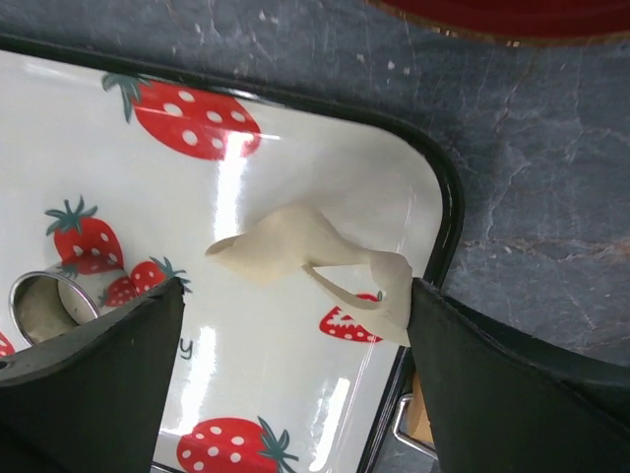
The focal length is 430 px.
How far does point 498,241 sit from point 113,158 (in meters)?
0.202

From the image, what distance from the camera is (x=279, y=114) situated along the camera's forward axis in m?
0.200

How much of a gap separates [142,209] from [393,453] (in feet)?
0.704

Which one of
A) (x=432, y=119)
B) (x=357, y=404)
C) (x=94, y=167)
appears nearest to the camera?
(x=432, y=119)

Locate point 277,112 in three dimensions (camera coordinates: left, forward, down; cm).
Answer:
(1.8, 20.0, -5.8)

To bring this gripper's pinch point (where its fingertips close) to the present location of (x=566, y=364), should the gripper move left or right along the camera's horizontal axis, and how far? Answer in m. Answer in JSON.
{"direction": "right", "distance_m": 0.052}

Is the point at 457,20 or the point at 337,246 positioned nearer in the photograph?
the point at 457,20

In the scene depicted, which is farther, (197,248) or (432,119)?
(197,248)

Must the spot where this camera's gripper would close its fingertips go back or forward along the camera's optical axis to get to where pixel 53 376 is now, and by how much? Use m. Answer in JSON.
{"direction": "back", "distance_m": 0.080}

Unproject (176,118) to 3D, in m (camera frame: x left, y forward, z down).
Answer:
(0.069, 0.209, -0.059)

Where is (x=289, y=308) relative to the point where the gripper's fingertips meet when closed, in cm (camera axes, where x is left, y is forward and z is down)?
(0.7, 9.0, 2.3)

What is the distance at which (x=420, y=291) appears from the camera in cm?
13.2

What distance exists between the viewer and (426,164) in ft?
0.649

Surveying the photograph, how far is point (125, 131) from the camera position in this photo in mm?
217

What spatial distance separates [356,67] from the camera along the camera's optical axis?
188 millimetres

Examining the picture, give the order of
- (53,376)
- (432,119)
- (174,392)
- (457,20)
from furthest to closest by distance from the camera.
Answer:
(174,392) > (432,119) > (457,20) > (53,376)

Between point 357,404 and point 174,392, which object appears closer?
point 357,404

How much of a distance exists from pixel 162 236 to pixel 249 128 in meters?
0.082

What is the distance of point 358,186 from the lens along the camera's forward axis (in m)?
0.207

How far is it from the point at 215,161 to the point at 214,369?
0.442ft

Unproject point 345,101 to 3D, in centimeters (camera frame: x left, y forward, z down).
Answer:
(-1.3, 19.4, -6.1)

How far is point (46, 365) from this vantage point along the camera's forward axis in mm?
73

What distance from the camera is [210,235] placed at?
231 mm

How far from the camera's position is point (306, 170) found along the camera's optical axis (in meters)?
0.208

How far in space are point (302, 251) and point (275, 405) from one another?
4.79 inches

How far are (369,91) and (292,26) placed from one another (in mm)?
44

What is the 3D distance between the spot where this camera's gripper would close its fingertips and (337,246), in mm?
53
